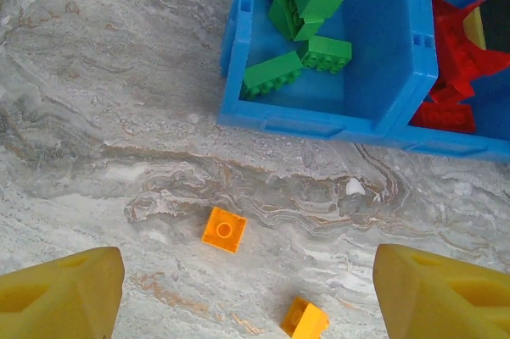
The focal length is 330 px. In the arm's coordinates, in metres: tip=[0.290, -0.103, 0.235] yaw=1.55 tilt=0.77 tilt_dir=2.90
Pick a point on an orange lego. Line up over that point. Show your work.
Orange lego: pixel (224, 231)
Spot straight below the gripper: (196, 250)
Error right in the picture ≈ 0.022 m
Error up in the picture ≈ 0.015 m
Picture right, in the arm's axes = (cos(yaw), sin(yaw)) = (cos(1.55), sin(1.55)) = (0.021, 1.000)
Picture up, in the arm's axes = (-sin(yaw), cos(yaw)) = (-1.000, 0.021)
Move = error right × picture right + error up × picture up = 0.022 × (0.021, 1.000) + 0.015 × (-1.000, 0.021) = (-0.015, 0.022) m
Goal = tip + move = (0.290, -0.103) + (-0.015, 0.022) = (0.275, -0.081) m
Length of the move = √((-0.015)² + 0.022²) = 0.027 m
Already lined up (within 0.02 m)? 0.027 ≥ 0.02, so no
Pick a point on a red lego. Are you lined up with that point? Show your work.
Red lego: pixel (452, 117)
Spot straight below the gripper: (196, 250)
Error right in the picture ≈ 0.270 m
Error up in the picture ≈ 0.139 m
Picture right, in the arm's axes = (cos(yaw), sin(yaw)) = (cos(1.55), sin(1.55)) = (0.021, 1.000)
Picture up, in the arm's axes = (-sin(yaw), cos(yaw)) = (-1.000, 0.021)
Move = error right × picture right + error up × picture up = 0.270 × (0.021, 1.000) + 0.139 × (-1.000, 0.021) = (-0.133, 0.273) m
Goal = tip + move = (0.290, -0.103) + (-0.133, 0.273) = (0.157, 0.170) m
Length of the move = √((-0.133)² + 0.273²) = 0.304 m
Lined up (within 0.02 m)? 0.304 ≥ 0.02, so no
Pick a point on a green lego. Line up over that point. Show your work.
Green lego: pixel (320, 53)
Spot straight below the gripper: (196, 250)
Error right in the picture ≈ 0.113 m
Error up in the picture ≈ 0.190 m
Picture right, in the arm's axes = (cos(yaw), sin(yaw)) = (cos(1.55), sin(1.55)) = (0.021, 1.000)
Picture up, in the arm's axes = (-sin(yaw), cos(yaw)) = (-1.000, 0.021)
Move = error right × picture right + error up × picture up = 0.113 × (0.021, 1.000) + 0.190 × (-1.000, 0.021) = (-0.188, 0.117) m
Goal = tip + move = (0.290, -0.103) + (-0.188, 0.117) = (0.102, 0.014) m
Length of the move = √((-0.188)² + 0.117²) = 0.221 m
Already lined up (within 0.02 m)? 0.221 ≥ 0.02, so no
